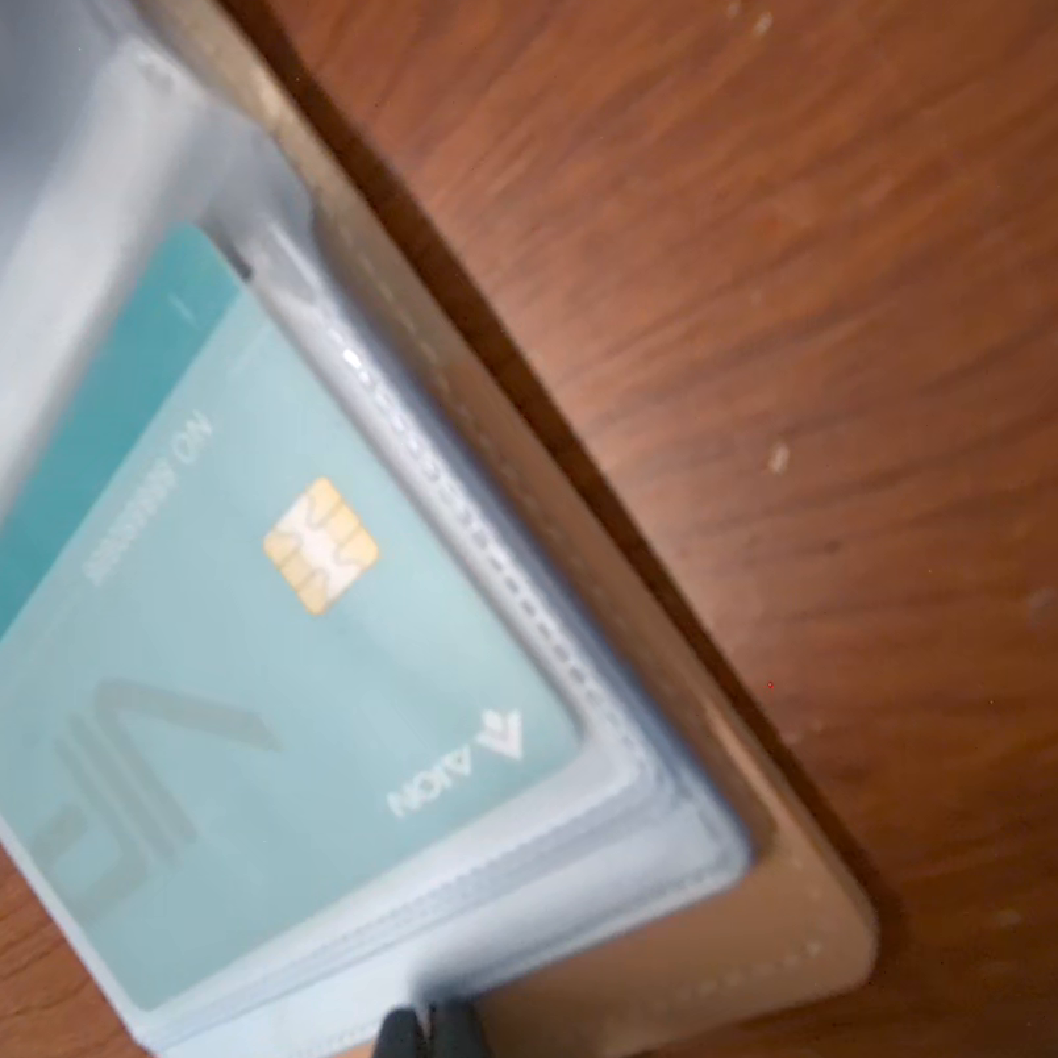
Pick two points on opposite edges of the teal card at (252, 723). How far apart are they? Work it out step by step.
Real span ≈ 5.4 cm
Opposite edges: (49, 447), (369, 882)
Apparent span = √((369 - 49)² + (882 - 447)²) = 540 px
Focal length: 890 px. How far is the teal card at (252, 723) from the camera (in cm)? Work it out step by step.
Distance from the camera = focal length × real span / apparent span = 890 × 5.4 / 540 = 8.9 cm
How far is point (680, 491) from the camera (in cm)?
7.3
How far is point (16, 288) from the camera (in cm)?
8.6
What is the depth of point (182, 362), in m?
0.081
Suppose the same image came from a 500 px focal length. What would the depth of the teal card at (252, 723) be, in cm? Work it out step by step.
Distance from the camera = focal length × real span / apparent span = 500 × 5.4 / 540 = 5.0 cm
